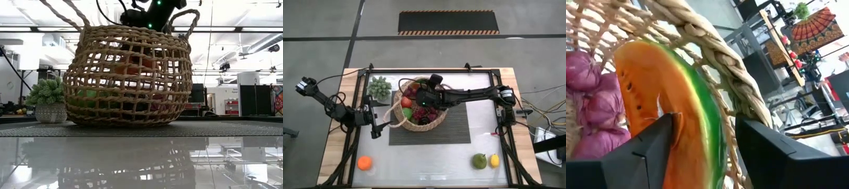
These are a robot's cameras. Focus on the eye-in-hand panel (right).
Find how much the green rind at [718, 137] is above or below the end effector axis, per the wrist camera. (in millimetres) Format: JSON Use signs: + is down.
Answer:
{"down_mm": 4}
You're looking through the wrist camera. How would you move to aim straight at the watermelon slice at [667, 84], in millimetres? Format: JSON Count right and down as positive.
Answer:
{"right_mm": -25, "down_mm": -24}
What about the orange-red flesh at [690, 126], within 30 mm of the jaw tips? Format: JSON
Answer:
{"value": true}
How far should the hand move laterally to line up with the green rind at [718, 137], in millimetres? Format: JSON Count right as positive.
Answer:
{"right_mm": 6}
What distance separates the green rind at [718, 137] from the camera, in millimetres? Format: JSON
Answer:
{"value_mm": 101}
